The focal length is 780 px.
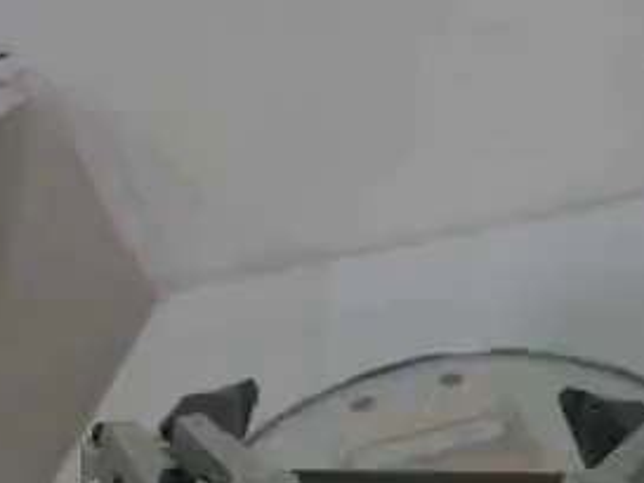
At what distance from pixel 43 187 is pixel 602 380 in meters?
0.502

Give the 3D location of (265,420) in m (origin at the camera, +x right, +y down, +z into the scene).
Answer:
(-0.034, 0.111, 0.493)

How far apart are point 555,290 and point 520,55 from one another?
0.195 meters

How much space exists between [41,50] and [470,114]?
1.172 feet

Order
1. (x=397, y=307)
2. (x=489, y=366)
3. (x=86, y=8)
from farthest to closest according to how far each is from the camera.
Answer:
1. (x=86, y=8)
2. (x=397, y=307)
3. (x=489, y=366)

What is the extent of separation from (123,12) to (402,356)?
1.158ft

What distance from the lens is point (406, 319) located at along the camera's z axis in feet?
1.844

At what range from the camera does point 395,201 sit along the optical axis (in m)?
0.671

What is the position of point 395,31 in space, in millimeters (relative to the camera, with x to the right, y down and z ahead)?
(59, -167, 610)

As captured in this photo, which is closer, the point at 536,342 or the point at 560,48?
the point at 536,342

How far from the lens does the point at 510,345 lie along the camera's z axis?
49.6 cm

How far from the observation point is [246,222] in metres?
0.697

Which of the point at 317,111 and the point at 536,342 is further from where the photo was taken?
the point at 317,111

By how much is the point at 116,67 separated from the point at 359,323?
0.962 feet

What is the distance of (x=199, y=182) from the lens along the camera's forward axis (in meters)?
0.685

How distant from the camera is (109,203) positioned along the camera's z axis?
0.704 meters

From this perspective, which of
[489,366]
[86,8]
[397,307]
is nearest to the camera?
[489,366]

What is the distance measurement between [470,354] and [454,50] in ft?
0.834

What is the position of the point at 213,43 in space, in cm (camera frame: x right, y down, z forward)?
(-8.6, -16.1, 63.0)

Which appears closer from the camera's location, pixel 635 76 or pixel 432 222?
pixel 635 76

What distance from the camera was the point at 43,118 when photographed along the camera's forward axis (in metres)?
0.675

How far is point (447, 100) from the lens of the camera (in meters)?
0.628

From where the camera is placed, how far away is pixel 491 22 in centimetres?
59.7
